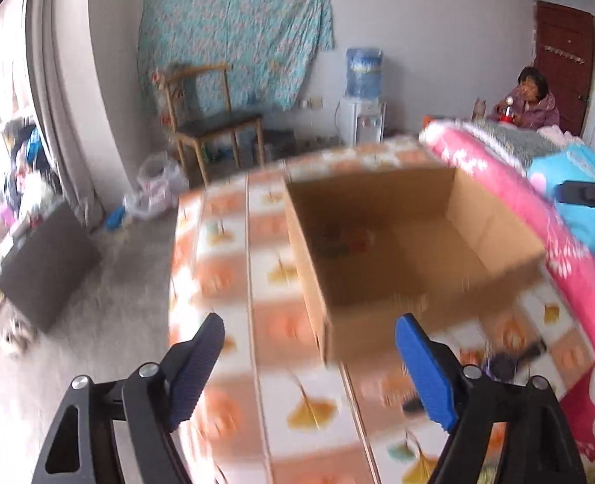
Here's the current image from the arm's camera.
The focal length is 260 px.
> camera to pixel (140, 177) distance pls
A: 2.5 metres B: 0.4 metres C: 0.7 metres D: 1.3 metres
D
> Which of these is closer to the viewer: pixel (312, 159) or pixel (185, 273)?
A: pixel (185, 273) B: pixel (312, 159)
A
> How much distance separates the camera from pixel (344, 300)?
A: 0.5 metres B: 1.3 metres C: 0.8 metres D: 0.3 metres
D
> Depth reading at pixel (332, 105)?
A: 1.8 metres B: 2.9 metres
A
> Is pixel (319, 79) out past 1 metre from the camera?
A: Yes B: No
A
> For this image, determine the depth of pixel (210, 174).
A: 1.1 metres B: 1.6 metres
B
